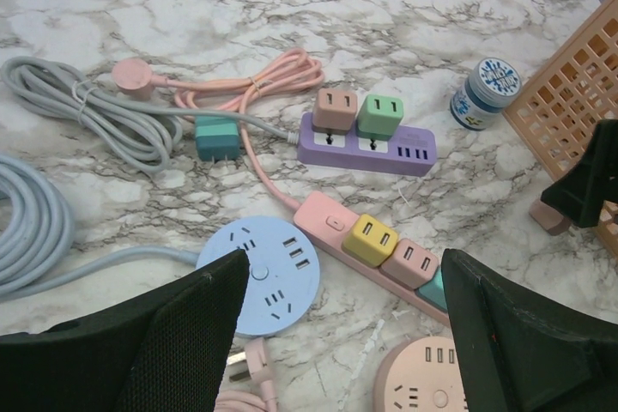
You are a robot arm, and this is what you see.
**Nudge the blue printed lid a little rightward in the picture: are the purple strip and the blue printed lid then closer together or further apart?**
further apart

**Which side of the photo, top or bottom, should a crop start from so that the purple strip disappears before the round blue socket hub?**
top

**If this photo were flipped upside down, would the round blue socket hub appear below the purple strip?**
no

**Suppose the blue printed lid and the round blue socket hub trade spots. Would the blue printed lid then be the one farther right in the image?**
no

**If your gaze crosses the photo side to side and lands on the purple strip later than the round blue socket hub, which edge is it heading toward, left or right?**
right

